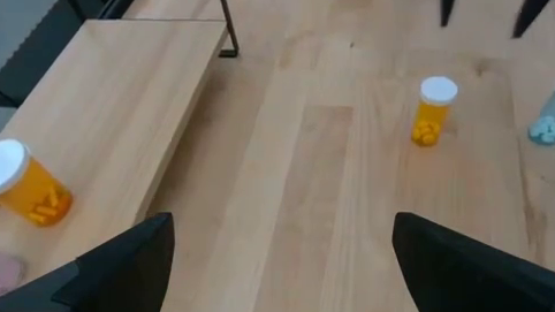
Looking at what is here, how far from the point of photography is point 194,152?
0.37 metres

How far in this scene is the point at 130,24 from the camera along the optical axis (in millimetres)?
435

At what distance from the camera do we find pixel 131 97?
36.5 centimetres

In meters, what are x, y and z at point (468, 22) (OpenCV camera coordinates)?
(0.207, -0.146, 0.428)

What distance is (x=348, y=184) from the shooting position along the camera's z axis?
1.081 feet

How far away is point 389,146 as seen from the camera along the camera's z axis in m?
0.35

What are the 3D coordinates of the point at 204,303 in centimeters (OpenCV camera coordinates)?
(-5.7, 11.5, 28.3)

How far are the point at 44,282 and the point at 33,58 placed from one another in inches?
93.71

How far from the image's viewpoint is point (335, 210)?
0.32 m

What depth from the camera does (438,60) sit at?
15.80 inches

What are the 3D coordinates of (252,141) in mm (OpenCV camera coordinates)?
(-25, -15, 371)

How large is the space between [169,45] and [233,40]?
0.07m

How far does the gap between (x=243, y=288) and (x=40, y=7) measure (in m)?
2.71

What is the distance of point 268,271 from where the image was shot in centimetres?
29.3

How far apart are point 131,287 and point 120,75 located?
35.8 cm

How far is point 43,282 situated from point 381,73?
387 mm

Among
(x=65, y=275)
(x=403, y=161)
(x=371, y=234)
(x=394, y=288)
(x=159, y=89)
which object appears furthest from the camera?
(x=159, y=89)

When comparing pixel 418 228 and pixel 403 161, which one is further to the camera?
pixel 403 161

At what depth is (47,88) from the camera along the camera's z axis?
390 millimetres

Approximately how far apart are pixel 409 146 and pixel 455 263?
27.7 cm

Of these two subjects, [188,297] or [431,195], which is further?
[431,195]

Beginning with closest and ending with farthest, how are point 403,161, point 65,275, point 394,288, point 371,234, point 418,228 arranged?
point 65,275 → point 418,228 → point 394,288 → point 371,234 → point 403,161
